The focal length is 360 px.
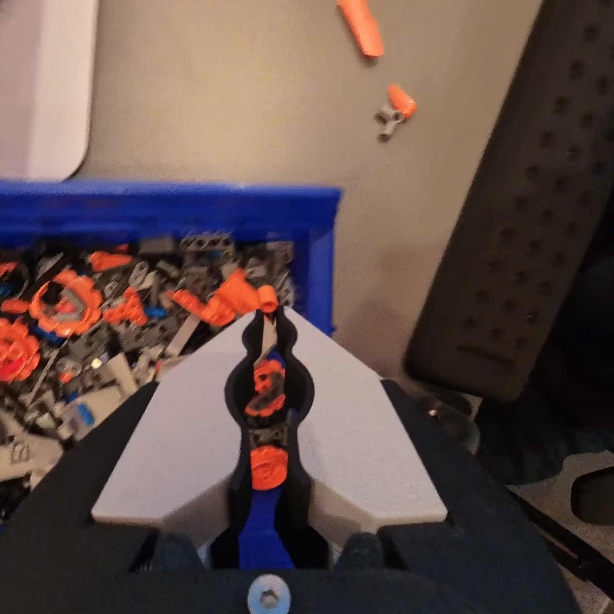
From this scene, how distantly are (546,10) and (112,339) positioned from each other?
1.161ft

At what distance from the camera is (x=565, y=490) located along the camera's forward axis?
127.7cm

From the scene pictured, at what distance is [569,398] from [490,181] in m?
0.230

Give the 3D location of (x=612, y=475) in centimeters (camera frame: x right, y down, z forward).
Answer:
(38.7, 22.1, 47.9)

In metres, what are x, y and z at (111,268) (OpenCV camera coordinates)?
(-0.122, -0.023, 0.217)

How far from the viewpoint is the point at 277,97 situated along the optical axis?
248mm

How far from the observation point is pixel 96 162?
225 millimetres

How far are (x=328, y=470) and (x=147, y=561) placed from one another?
0.036m

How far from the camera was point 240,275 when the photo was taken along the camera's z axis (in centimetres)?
22.1

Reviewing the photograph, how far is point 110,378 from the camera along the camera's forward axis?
22.0cm

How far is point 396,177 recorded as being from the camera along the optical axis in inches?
10.72

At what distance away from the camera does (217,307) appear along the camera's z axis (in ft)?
0.707

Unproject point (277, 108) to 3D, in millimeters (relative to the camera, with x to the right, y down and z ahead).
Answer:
(-22, -125, 249)

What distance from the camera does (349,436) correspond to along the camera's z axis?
0.078 metres

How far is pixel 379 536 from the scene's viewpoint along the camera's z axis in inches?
2.31

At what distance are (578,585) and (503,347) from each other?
179.3cm
